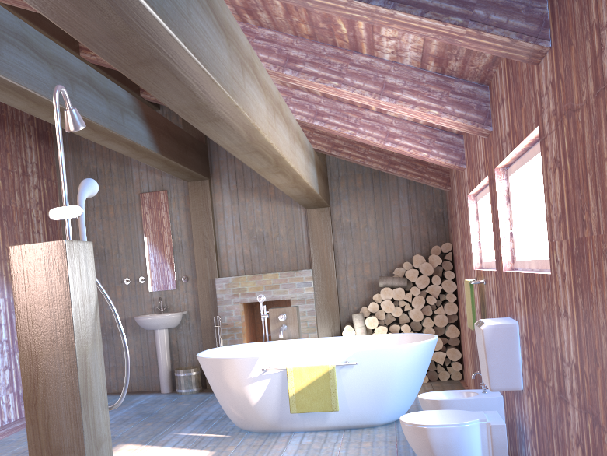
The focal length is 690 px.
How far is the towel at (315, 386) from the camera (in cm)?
523.7
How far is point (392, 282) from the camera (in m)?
7.281
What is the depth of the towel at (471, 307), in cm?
504.3
